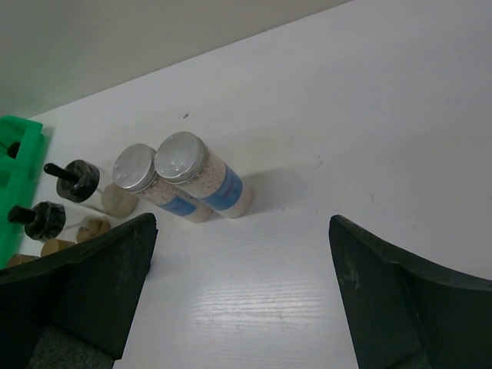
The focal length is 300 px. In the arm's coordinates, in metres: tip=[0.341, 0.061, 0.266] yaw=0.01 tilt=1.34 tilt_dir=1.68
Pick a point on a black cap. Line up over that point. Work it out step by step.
Black cap: at (23, 215)
Going straight down, the gripper lands at: (332, 283)
Gap right in the image ~ -0.386 m
Gap up in the image ~ 0.088 m
Image right, in the arm's axes = (cos(yaw), sin(yaw)) = (cos(0.01), sin(0.01)) = (1.000, 0.010)
Image up, in the arm's axes = (-sin(yaw), cos(yaw)) = (-0.010, 1.000)
Move = gap right * image right + gap up * image up = -0.386 * (1.000, 0.010) + 0.088 * (-0.010, 1.000) = (-0.387, 0.084) m
New position = tip + move = (0.341, 0.061) + (-0.387, 0.084) = (-0.046, 0.145) m
Distance to move = sqrt((-0.387)**2 + 0.084**2) = 0.396 m
Lined up to begin with (within 0.02 m)? 0.396 >= 0.02, so no
